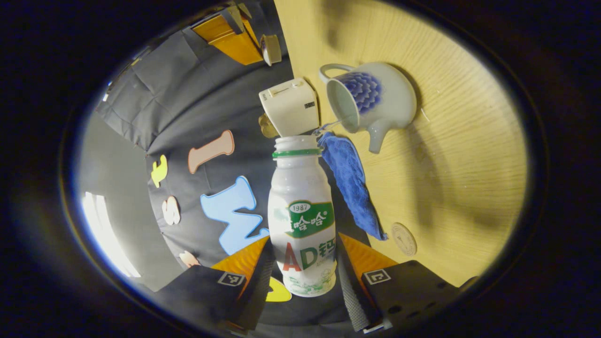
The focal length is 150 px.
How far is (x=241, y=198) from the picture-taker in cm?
54.0

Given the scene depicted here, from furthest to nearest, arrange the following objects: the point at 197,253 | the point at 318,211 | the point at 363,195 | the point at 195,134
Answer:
the point at 195,134
the point at 197,253
the point at 363,195
the point at 318,211

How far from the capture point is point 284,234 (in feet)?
0.325

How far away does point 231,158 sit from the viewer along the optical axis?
0.583 m

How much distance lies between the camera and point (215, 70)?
0.450m

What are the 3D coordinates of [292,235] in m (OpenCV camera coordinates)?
(-0.005, 0.052, 0.096)

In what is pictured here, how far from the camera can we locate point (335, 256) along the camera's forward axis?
0.357ft

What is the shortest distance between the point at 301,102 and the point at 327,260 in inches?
15.12

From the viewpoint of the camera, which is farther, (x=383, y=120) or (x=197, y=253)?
(x=197, y=253)

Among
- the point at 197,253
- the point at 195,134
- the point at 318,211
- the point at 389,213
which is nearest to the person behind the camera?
the point at 318,211

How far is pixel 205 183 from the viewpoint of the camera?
1.889 feet

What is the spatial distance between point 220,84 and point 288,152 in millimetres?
716

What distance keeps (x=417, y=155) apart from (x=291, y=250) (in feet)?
0.663

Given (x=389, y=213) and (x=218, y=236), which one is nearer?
(x=389, y=213)

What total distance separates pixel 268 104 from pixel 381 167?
322 millimetres

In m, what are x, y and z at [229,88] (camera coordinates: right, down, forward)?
(-0.335, -0.446, 0.548)

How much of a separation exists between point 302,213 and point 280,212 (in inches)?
0.65

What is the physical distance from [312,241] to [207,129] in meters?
0.799

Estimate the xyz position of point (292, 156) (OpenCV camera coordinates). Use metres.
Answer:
(-0.005, -0.012, 0.105)

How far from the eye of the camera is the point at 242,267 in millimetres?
73

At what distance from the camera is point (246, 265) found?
77mm

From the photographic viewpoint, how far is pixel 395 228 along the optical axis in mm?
274
